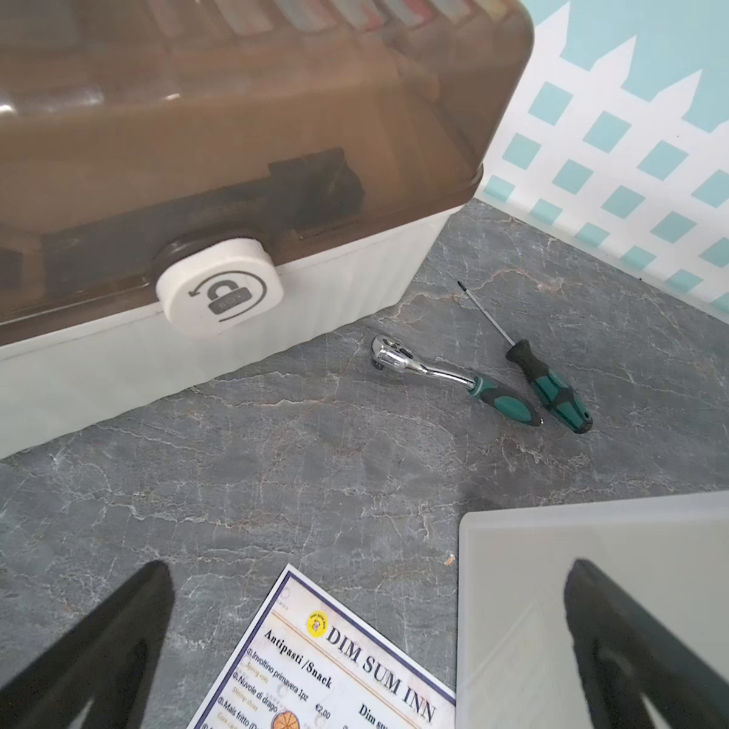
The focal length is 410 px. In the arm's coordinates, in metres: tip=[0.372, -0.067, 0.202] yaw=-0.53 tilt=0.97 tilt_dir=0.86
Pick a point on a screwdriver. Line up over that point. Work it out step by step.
Screwdriver: at (559, 398)
Spot straight below the gripper: (291, 580)
Gap right in the picture ≈ 0.209 m
Gap up in the picture ≈ 0.125 m
Picture right, in the arm's axes = (cos(yaw), sin(yaw)) = (cos(-0.53), sin(-0.53)) = (0.863, -0.506)
Picture up, in the arm's axes = (-sin(yaw), cos(yaw)) = (0.506, 0.863)
Move = gap right × picture right + gap up × picture up = 0.209 × (0.863, -0.506) + 0.125 × (0.506, 0.863) = (0.244, 0.002) m
Target = tip + move = (0.372, -0.067) + (0.244, 0.002) = (0.616, -0.065) m
Length of the move = √(0.244² + 0.002²) = 0.244 m
Already lined up (within 0.02 m)? 0.244 ≥ 0.02, so no
